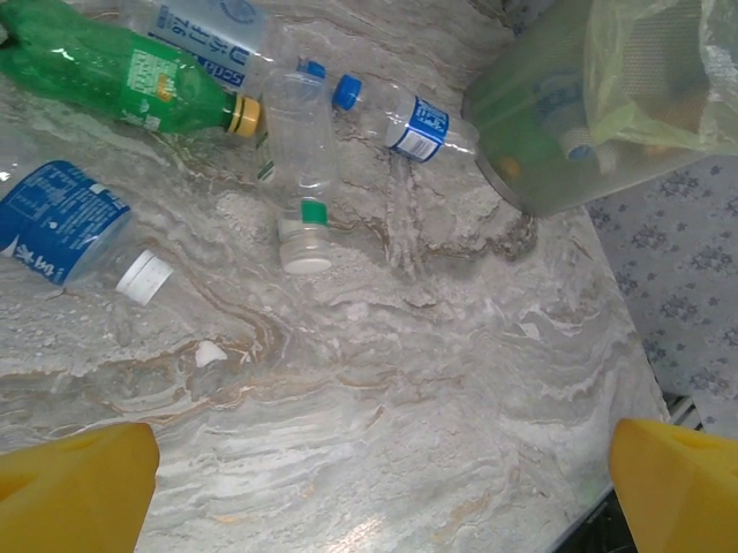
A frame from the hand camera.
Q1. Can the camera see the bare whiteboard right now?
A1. no

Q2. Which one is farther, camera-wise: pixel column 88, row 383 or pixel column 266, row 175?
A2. pixel column 266, row 175

